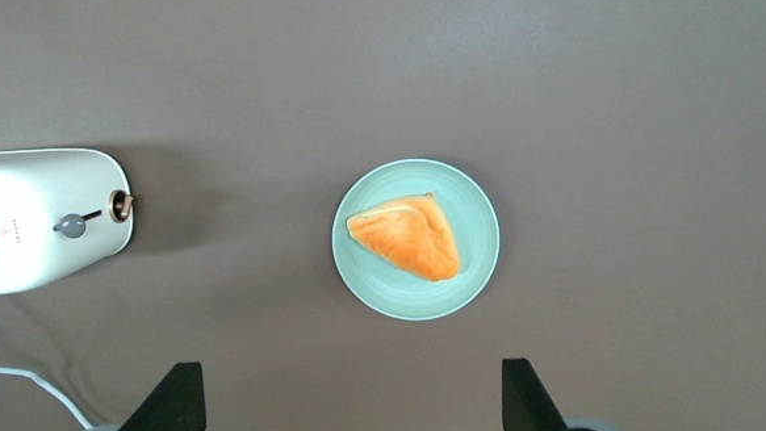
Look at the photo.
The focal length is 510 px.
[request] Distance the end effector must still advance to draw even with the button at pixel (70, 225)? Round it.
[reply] 33 cm.
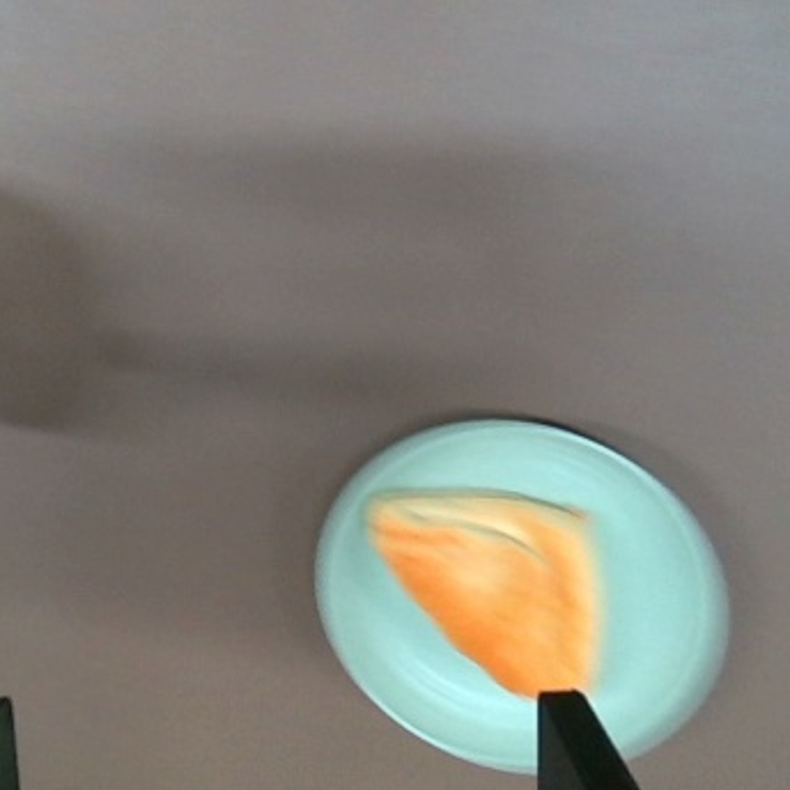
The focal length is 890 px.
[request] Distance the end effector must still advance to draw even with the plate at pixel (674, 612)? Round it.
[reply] 28 cm.
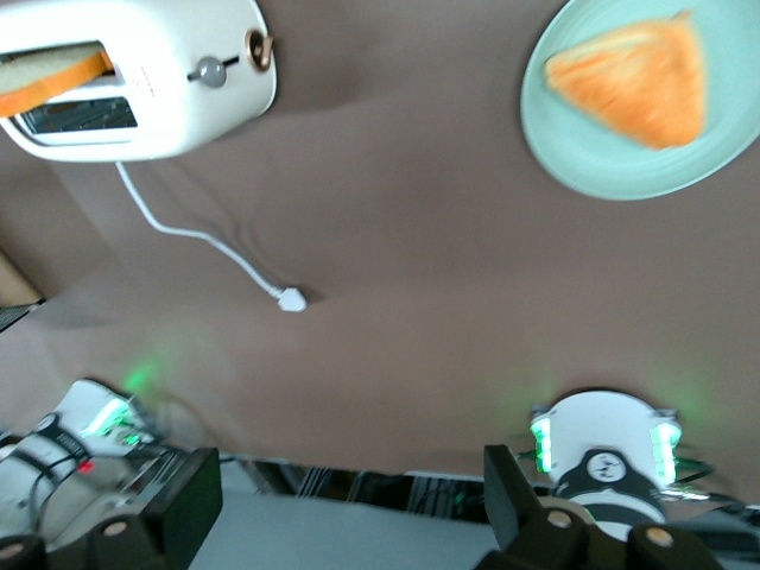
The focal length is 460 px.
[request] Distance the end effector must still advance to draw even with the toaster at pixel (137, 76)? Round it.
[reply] 22 cm.
